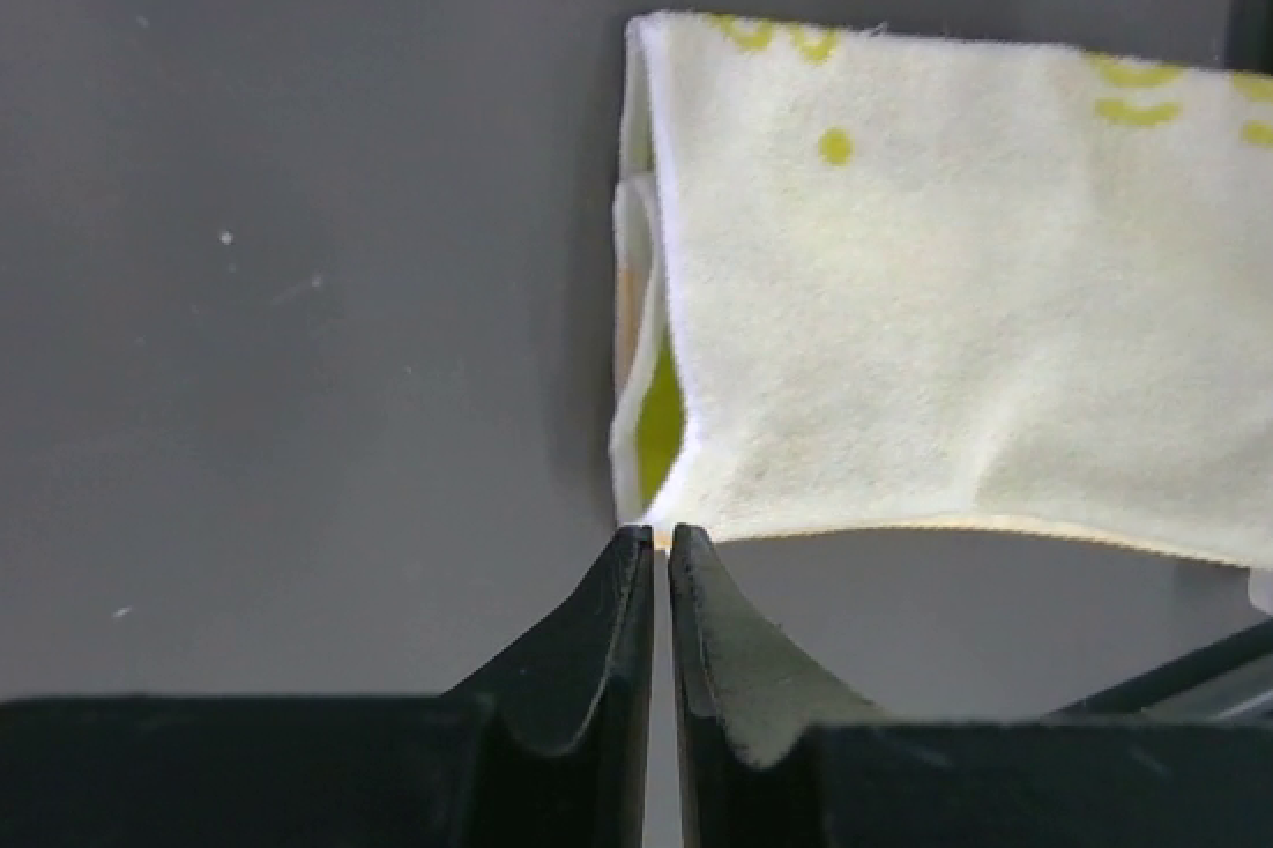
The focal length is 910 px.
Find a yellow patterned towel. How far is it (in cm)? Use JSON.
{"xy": [1036, 289], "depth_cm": 24.6}
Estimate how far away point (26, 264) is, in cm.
18.8
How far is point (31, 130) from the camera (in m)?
0.18
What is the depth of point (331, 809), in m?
0.03
